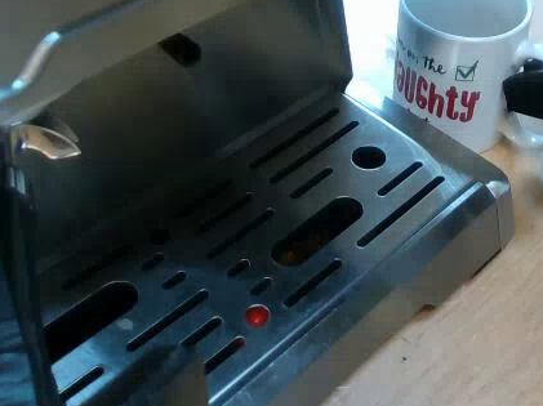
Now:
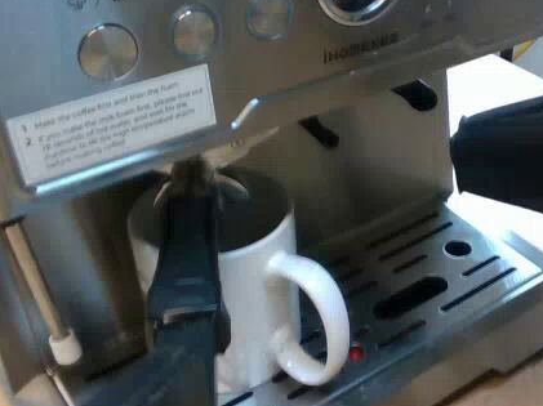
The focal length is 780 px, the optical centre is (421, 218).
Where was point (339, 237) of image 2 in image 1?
[216, 156]
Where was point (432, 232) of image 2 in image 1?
[334, 137]
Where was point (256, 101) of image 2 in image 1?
[55, 36]
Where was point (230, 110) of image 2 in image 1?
[10, 58]
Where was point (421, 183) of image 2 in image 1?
[312, 75]
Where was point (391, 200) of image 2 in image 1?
[277, 99]
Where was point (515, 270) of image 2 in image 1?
[442, 180]
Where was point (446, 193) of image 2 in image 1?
[344, 82]
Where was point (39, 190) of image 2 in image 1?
out of view
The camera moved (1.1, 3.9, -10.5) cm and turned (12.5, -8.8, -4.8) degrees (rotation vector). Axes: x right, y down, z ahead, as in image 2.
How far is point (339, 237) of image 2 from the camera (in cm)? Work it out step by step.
Match in image 1: (216, 156)
Lens distortion: small
With the camera's turn undone = (216, 156) rotated by (-12.5, 8.8, 4.8) degrees = (338, 315)
Parallax in y = 315 - 237 = 78 px
Pixels from centre = 315 - 218 = 97 px
Depth = (focal length × move down - pixels from centre × move ahead) / parallax = (780 × 3.9 - 97 × (-10.5)) / 78 = (3042 - (-1018.5)) / 78 = 4060.5 / 78 = 52.1 cm
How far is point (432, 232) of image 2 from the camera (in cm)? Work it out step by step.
Match in image 1: (334, 137)
Lens distortion: small
With the camera's turn undone = (334, 137) rotated by (-12.5, 8.8, 4.8) degrees = (454, 306)
Parallax in y = 306 - 232 = 74 px
Pixels from centre = 306 - 218 = 88 px
Depth = (focal length × move down - pixels from centre × move ahead) / parallax = (780 × 3.9 - 88 × (-10.5)) / 74 = (3042 - (-924)) / 74 = 3966 / 74 = 53.6 cm
